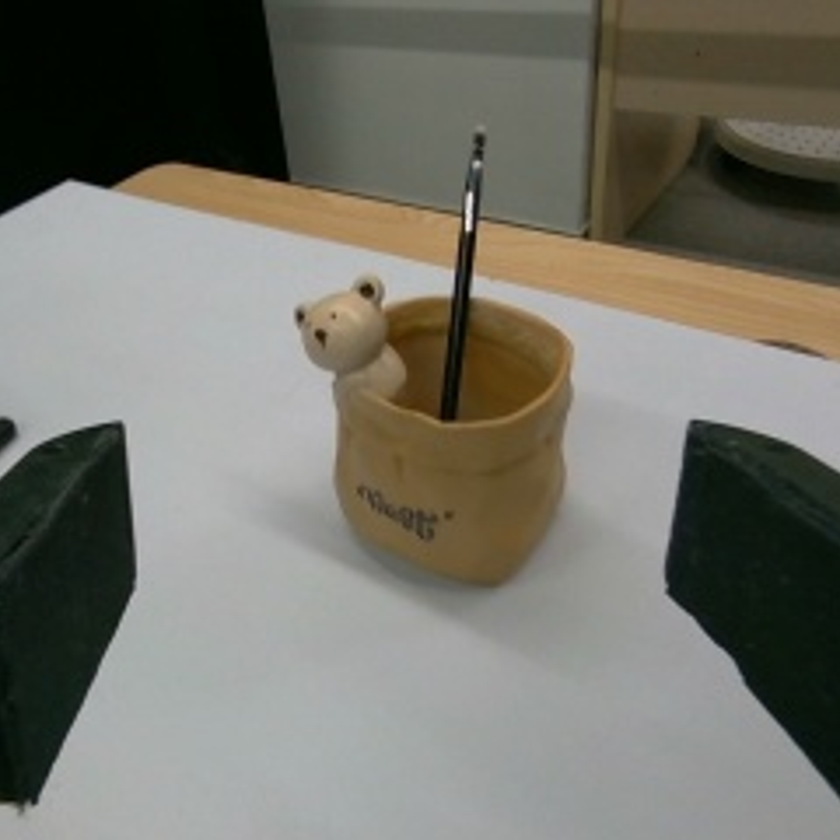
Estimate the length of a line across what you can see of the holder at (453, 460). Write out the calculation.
True span ≈ 7.4 cm
Edges: (336, 426), (562, 451)
Span in pixels = √((562 - 336)² + (451 - 426)²) = 227 px
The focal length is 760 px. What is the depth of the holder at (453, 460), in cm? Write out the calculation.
Depth = focal length · true span / span in pixels = 760 · 7.4 / 227 = 24.8 cm
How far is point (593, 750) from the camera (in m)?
0.219
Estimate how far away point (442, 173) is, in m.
1.599
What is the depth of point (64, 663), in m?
0.078
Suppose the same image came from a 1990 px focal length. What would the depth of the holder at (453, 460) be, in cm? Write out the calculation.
Depth = focal length · true span / span in pixels = 1990 · 7.4 / 227 = 64.9 cm
